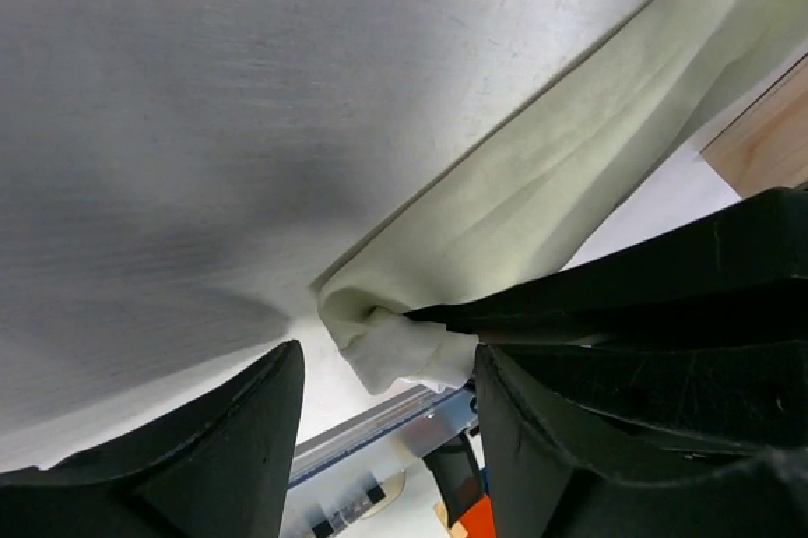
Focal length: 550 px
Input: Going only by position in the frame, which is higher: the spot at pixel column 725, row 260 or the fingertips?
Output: the spot at pixel column 725, row 260
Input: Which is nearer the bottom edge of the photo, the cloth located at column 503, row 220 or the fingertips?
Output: the fingertips
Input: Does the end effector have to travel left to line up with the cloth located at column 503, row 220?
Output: no
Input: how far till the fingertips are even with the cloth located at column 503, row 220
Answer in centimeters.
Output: 2.4
